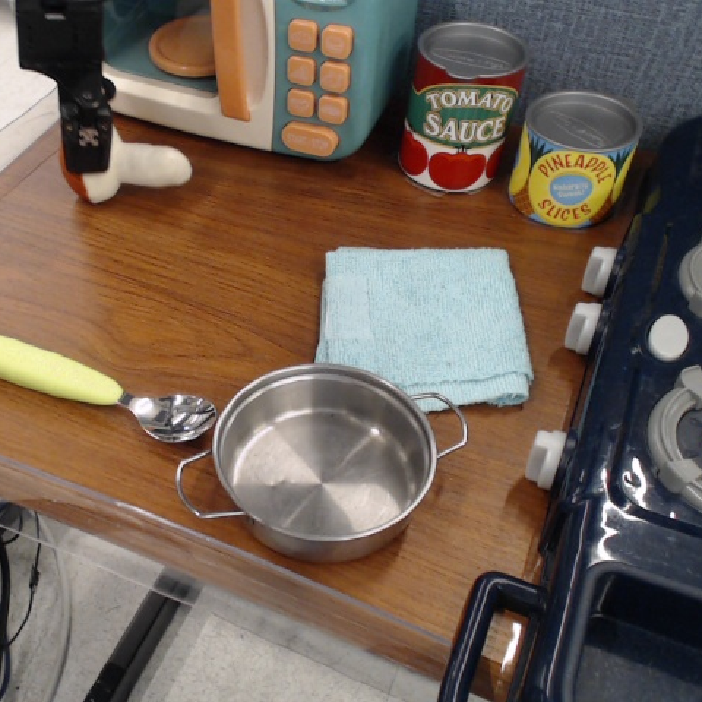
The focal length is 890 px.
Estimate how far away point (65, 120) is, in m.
0.502
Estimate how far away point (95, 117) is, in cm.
50.5
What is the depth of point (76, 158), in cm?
53.8
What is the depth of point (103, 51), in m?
0.516
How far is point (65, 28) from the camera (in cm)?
48.7
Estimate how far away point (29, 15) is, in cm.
47.7
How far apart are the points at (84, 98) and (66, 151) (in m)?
0.043
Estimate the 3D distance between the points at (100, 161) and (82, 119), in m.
0.044
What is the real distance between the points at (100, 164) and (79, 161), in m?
0.012
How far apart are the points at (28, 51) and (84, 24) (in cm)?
3.5
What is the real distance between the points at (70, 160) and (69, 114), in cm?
3.6
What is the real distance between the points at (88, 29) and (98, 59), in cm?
2.0
